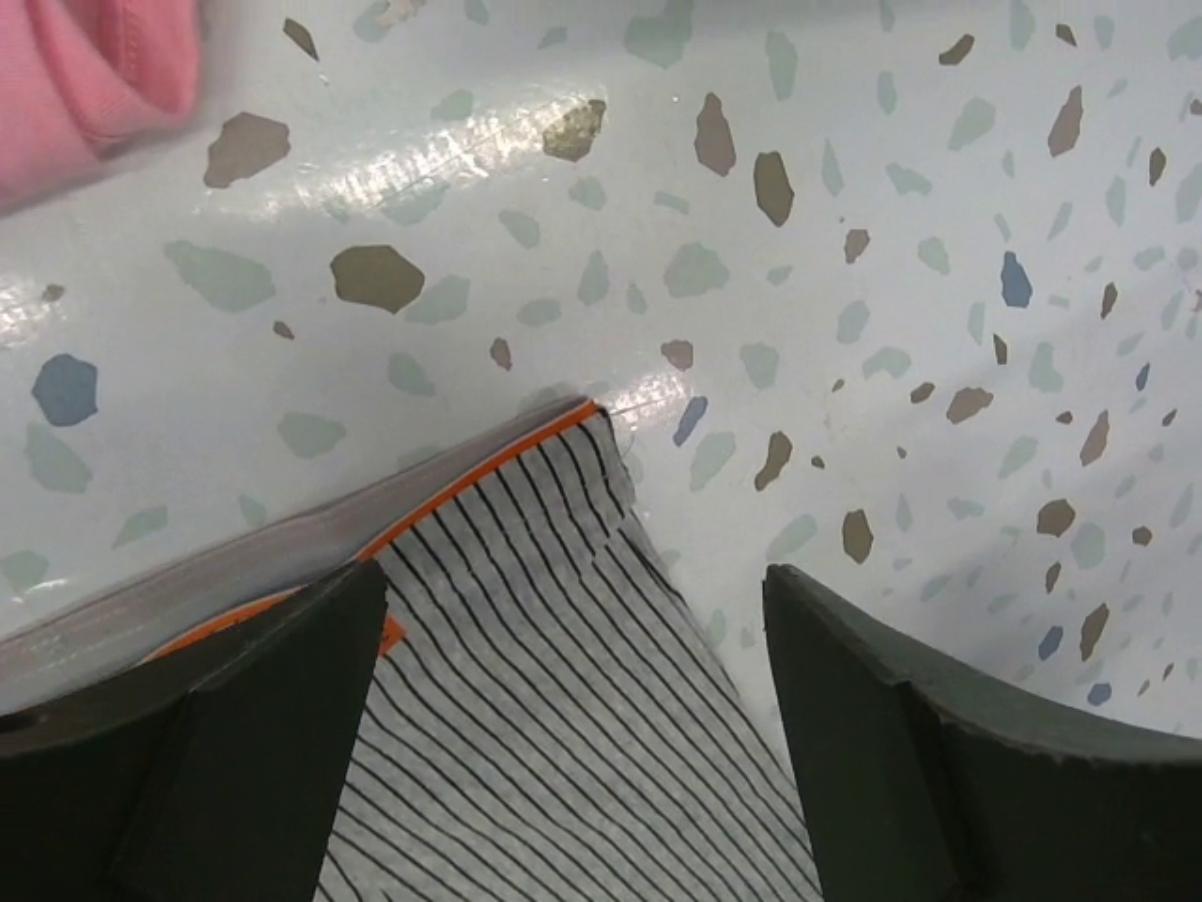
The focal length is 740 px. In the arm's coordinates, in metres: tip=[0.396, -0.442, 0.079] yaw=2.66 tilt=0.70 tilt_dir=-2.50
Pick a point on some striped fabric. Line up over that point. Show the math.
Striped fabric: at (556, 750)
Spot straight below the gripper: (507, 501)
Error right in the image ≈ 0.013 m
Error up in the image ≈ -0.083 m
Image right, in the arm's axes = (cos(yaw), sin(yaw)) = (cos(2.66), sin(2.66)) = (-0.886, 0.463)
Image up, in the arm's axes = (-sin(yaw), cos(yaw)) = (-0.463, -0.886)
Move = error right * image right + error up * image up = 0.013 * (-0.886, 0.463) + (-0.083) * (-0.463, -0.886) = (0.027, 0.080) m
Goal = tip + move = (0.396, -0.442) + (0.027, 0.080) = (0.423, -0.362) m
Length of the move = sqrt(0.027^2 + 0.080^2) = 0.084 m
Lined up before the move (within 0.02 m)? 0.084 >= 0.02, so no
